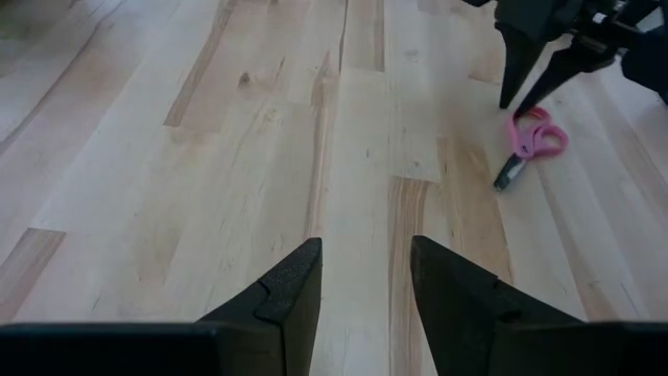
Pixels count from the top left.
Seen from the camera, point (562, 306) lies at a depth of 21.5 cm.
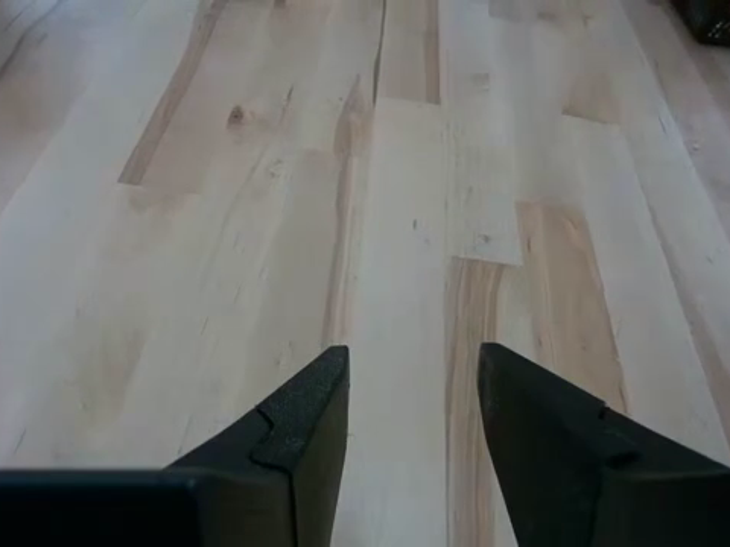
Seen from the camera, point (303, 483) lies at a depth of 6.6 cm.
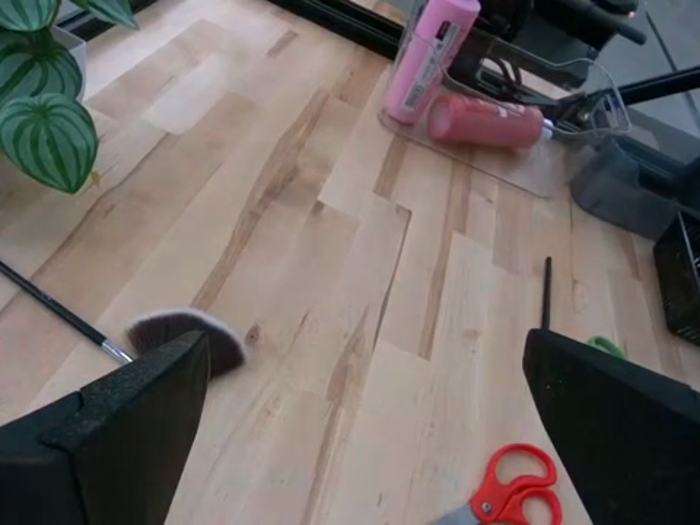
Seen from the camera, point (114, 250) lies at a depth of 32.0 cm.
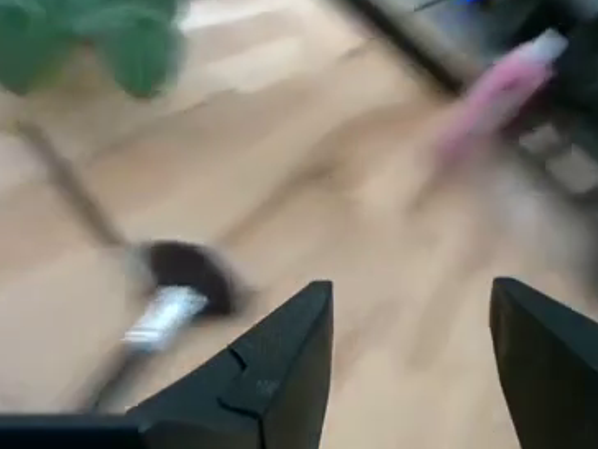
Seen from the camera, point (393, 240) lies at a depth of 46.6 cm.
